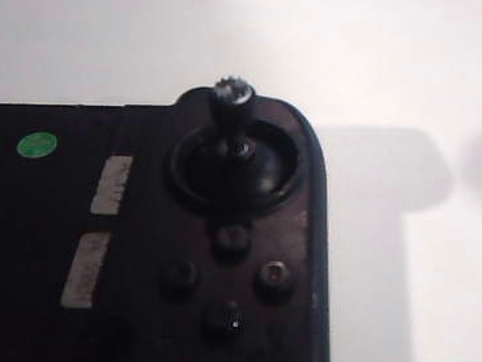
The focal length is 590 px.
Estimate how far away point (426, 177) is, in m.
0.178
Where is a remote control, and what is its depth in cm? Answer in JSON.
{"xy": [123, 258], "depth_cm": 11.5}
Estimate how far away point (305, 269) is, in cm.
10.9
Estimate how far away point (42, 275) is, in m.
0.123
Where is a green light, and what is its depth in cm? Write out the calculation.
Position in the image: (39, 144)
Endpoints: (17, 145), (56, 145)
Size in the image = 56 − 17 = 39 px
True size ≈ 1.0 cm
Distance = focal length × true size / size in the image = 590 × 1.0 / 39 = 15.1 cm
